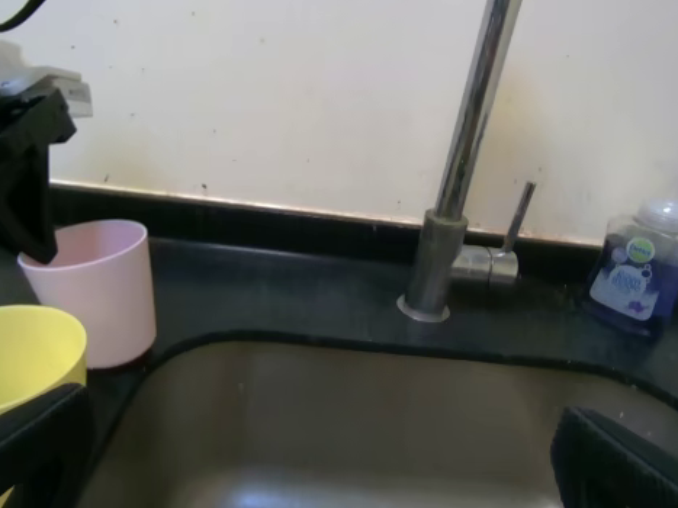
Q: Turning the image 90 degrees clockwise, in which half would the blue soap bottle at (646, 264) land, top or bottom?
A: bottom
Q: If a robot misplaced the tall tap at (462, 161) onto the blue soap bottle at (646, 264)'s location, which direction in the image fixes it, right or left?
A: left
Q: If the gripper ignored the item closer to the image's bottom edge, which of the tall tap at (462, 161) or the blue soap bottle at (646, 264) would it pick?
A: the tall tap
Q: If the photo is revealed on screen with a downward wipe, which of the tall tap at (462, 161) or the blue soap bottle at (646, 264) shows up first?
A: the tall tap
